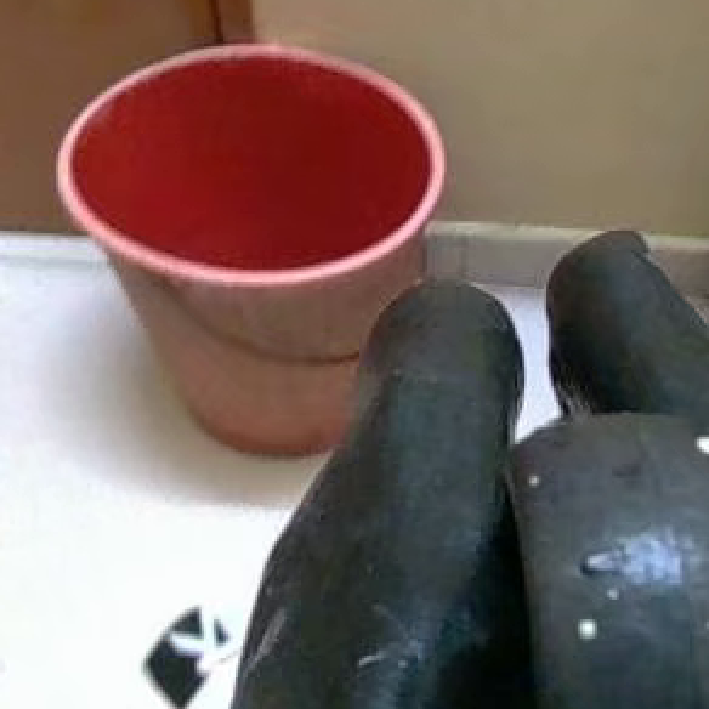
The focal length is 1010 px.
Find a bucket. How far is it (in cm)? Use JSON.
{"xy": [258, 185], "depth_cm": 91.8}
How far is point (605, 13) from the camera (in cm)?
81.2
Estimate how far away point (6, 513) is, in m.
0.861
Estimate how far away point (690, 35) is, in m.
0.820
